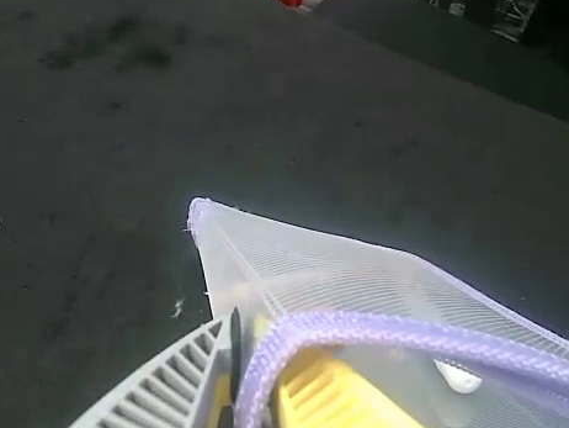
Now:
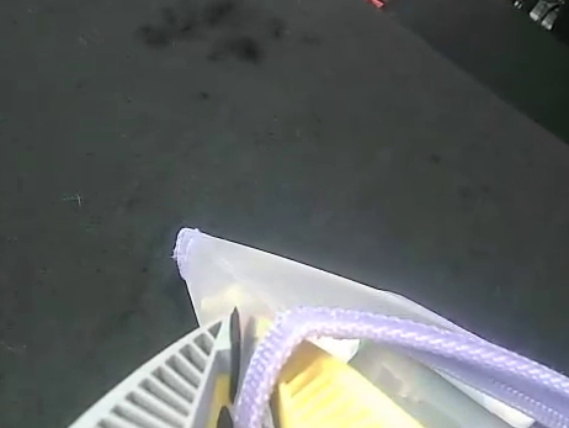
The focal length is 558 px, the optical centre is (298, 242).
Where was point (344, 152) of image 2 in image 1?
[266, 133]
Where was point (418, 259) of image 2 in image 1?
[358, 218]
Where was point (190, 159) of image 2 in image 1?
[109, 165]
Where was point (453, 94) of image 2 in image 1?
[365, 64]
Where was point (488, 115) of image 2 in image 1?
[402, 77]
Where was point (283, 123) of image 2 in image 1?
[201, 117]
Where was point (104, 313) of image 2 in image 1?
[37, 327]
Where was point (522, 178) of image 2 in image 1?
[448, 126]
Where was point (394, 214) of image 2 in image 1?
[327, 180]
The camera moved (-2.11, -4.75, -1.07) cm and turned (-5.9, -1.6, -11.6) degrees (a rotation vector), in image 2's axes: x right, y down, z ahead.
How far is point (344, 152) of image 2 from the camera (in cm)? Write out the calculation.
In image 1: (266, 133)
Lens distortion: small
Without the rotation = (266, 133) rotated by (5.9, 1.6, 11.6) degrees = (310, 70)
Parallax in y = 70 - 152 = -82 px
Pixels from centre = 70 - 242 = -172 px
Depth = (focal length * move down - pixels from centre * move ahead) / parallax = (558 * (-4.75) - (-172) * (-1.07)) / (-82) = (-2650.5 - 184.04) / (-82) = -2834.54 / (-82) = 34.6 cm
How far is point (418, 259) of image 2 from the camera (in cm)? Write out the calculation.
In image 1: (358, 218)
Lens distortion: small
Without the rotation = (358, 218) rotated by (5.9, 1.6, 11.6) degrees = (384, 175)
Parallax in y = 175 - 259 = -84 px
Pixels from centre = 175 - 242 = -67 px
Depth = (focal length * move down - pixels from centre * move ahead) / parallax = (558 * (-4.75) - (-67) * (-1.07)) / (-84) = (-2650.5 - 71.69) / (-84) = -2722.19 / (-84) = 32.4 cm
